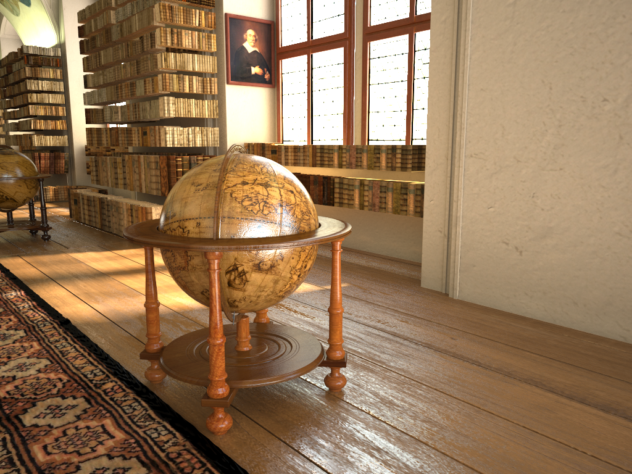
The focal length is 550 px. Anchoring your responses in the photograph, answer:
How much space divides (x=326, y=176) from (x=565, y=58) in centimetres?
347

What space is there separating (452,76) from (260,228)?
3.14 metres

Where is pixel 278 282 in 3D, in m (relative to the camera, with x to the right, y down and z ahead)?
(-0.20, 0.18, 2.87)

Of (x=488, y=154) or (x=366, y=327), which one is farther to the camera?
(x=488, y=154)

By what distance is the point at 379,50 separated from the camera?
6895 millimetres

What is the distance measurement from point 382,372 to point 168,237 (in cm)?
165

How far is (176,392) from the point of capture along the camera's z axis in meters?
3.22

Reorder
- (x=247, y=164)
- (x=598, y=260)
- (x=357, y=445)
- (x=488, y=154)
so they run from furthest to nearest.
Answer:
(x=488, y=154), (x=598, y=260), (x=247, y=164), (x=357, y=445)

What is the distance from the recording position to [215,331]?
2.65 meters

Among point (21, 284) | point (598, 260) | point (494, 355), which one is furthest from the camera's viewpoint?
point (21, 284)

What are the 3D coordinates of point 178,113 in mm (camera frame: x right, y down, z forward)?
(-1953, -1898, 7746)

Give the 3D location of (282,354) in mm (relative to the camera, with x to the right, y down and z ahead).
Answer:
(-193, 623, 3198)

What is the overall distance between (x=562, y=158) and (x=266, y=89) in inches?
213

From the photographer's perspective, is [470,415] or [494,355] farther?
[494,355]

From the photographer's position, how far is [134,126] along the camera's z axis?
35.4 feet

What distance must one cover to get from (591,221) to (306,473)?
2.99 meters

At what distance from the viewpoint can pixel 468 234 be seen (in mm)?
5015

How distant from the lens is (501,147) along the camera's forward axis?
4654mm

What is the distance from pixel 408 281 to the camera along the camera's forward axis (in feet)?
19.3

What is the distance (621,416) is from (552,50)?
2.75 m

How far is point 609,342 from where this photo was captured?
4.05m

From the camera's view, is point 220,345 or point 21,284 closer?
point 220,345

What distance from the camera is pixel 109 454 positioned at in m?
2.53
